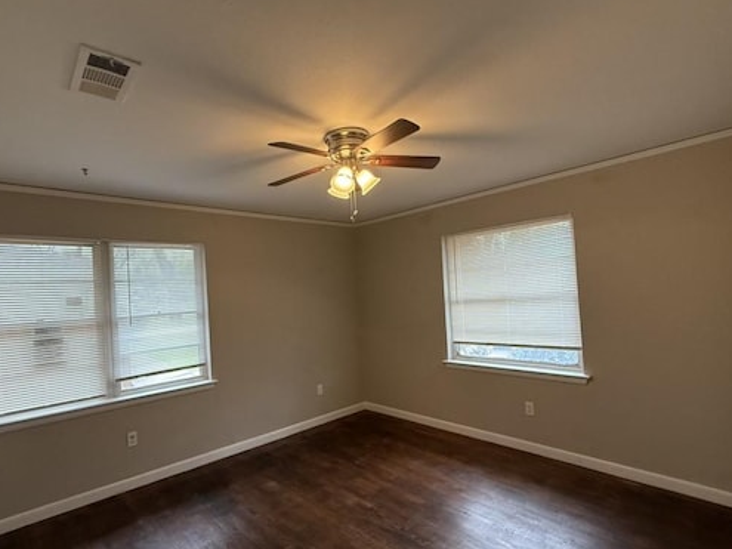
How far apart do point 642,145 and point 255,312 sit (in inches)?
136

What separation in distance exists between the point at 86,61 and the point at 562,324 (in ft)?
11.9

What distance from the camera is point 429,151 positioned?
2701 mm

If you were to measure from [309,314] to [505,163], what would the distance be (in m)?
2.55

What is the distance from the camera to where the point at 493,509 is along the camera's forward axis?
2748 mm

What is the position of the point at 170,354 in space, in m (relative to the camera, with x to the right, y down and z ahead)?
(-1.79, 0.73, 3.44)

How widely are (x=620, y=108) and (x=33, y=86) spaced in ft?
9.19

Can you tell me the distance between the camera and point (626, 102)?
2237 millimetres

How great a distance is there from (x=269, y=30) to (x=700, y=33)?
160 cm

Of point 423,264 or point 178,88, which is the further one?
point 423,264

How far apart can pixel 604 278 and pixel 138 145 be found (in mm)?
3395

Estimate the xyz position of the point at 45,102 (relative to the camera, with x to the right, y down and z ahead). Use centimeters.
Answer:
(-142, -76, 166)

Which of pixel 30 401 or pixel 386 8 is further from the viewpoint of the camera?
pixel 30 401

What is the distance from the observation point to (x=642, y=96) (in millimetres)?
2183

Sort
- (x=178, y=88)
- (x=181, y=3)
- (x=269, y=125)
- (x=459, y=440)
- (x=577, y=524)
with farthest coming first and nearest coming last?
(x=459, y=440) → (x=577, y=524) → (x=269, y=125) → (x=178, y=88) → (x=181, y=3)

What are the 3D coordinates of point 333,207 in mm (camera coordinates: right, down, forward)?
(-359, -682, 4164)

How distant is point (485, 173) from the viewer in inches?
132

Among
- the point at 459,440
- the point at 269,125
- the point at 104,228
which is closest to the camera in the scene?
the point at 269,125

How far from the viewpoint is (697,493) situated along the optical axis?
9.41 ft

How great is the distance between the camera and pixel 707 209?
9.46ft

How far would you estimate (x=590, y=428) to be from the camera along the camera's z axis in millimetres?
3325

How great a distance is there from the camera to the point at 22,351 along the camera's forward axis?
2.63 metres
